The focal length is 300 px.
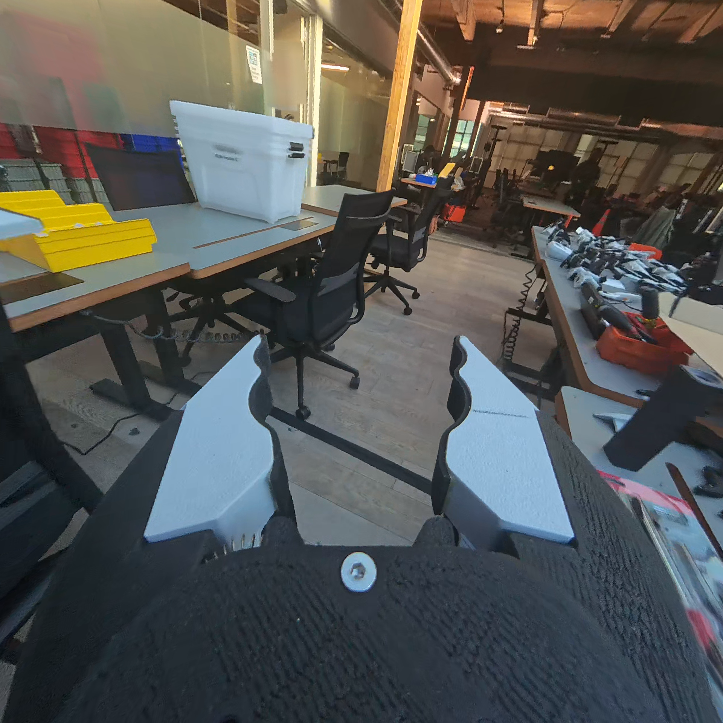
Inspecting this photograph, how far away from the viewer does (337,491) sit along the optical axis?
1.209 metres

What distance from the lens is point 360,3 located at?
4.601 meters

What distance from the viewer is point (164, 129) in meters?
2.874

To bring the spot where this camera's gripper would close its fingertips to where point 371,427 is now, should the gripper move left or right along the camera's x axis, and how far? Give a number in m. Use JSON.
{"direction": "right", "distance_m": 0.052}

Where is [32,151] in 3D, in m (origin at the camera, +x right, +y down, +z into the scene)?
(-2.435, -1.550, 2.243)

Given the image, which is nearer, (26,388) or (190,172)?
(26,388)

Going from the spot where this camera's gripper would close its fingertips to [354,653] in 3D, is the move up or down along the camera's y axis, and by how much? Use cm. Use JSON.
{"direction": "down", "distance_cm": 5.4}

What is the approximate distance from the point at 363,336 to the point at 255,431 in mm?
2128

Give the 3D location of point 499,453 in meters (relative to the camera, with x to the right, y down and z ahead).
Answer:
(0.034, 0.023, 0.075)

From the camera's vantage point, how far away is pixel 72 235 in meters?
0.772

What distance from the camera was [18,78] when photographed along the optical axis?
77.28 inches

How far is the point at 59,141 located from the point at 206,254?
2.492 m

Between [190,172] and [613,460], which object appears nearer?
[613,460]

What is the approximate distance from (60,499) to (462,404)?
2.724ft

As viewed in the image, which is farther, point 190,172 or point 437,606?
point 190,172

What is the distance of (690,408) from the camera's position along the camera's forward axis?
1.448ft

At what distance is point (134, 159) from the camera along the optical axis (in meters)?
1.544

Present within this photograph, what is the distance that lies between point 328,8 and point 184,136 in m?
4.566

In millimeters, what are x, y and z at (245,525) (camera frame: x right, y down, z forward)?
(-25, 36, 67)

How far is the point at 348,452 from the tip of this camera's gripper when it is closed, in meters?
1.290

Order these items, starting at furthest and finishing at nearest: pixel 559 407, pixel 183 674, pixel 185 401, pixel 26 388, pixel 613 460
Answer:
pixel 185 401 > pixel 559 407 > pixel 613 460 > pixel 26 388 > pixel 183 674

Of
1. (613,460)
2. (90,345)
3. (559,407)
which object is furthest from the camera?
(90,345)

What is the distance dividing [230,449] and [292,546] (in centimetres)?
3.2

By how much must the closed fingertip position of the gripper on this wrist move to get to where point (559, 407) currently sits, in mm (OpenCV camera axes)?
(436, 115, 516)

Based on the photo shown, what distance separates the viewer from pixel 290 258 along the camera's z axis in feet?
5.113

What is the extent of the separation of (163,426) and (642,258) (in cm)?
258.2

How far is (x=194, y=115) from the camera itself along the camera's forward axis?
4.518 feet
